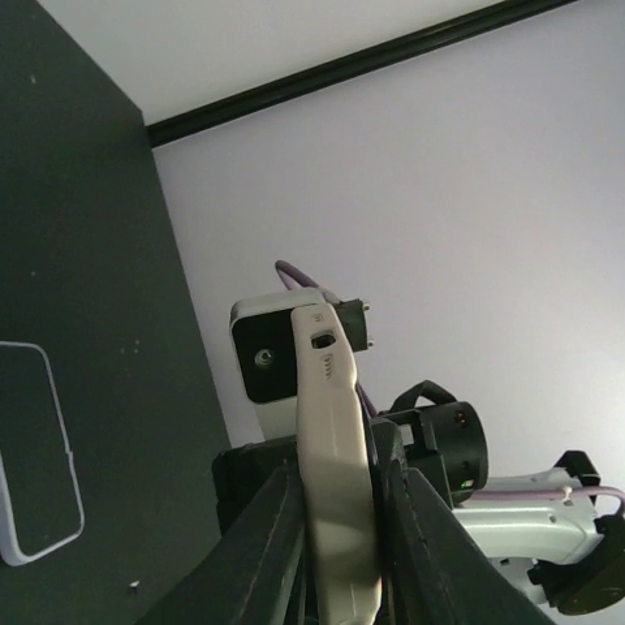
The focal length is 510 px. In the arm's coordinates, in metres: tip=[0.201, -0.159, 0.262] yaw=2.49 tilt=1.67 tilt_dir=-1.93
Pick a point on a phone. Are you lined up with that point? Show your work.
Phone: pixel (7, 376)
Going straight down, the gripper lands: left of the image
Error right in the image: about -0.037 m, after correcting for the viewing angle (in raw pixels, the point is right of the landing spot)
Error up in the image: about 0.256 m
Image right, in the arm's axes = (cos(yaw), sin(yaw)) = (cos(2.49), sin(2.49)) = (-0.795, 0.606)
Image up, in the arm's axes = (-sin(yaw), cos(yaw)) = (-0.606, -0.795)
Move = error right * image right + error up * image up = -0.037 * (-0.795, 0.606) + 0.256 * (-0.606, -0.795) = (-0.126, -0.226) m
New position = tip + move = (0.201, -0.159) + (-0.126, -0.226) = (0.075, -0.385) m
Length of the move = sqrt((-0.126)^2 + (-0.226)^2) = 0.259 m
Lined up (within 0.02 m)? 0.259 >= 0.02, so no
